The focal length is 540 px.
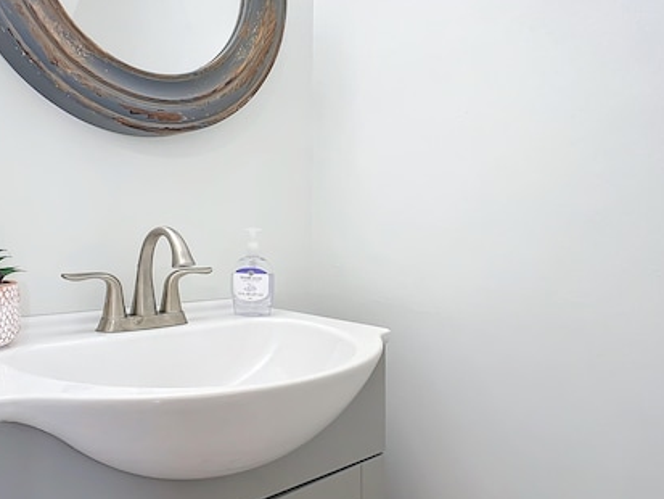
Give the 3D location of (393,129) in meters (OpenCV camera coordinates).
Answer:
(0.13, -0.26, 1.18)

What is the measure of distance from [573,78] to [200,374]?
81cm

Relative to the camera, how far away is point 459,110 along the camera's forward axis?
1.07 meters

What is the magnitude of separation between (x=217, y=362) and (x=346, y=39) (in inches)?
31.6

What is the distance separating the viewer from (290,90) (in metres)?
1.30

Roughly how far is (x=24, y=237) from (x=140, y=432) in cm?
48

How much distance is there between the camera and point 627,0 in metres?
0.88

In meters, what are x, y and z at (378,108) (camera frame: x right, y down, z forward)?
(0.10, -0.31, 1.20)

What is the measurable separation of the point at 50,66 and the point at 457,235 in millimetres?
802

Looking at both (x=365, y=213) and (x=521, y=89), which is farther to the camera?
(x=365, y=213)

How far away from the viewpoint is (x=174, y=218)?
1065mm

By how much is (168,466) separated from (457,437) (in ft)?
2.22

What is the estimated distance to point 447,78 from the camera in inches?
42.8

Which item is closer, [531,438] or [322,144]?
[531,438]

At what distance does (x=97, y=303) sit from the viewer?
957 millimetres

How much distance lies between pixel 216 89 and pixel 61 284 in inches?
19.2

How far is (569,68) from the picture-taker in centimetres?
94

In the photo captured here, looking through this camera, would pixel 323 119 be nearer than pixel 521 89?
No

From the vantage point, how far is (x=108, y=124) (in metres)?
0.93

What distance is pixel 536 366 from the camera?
1007 millimetres

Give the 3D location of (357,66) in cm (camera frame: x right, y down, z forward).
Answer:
(6, -42, 124)
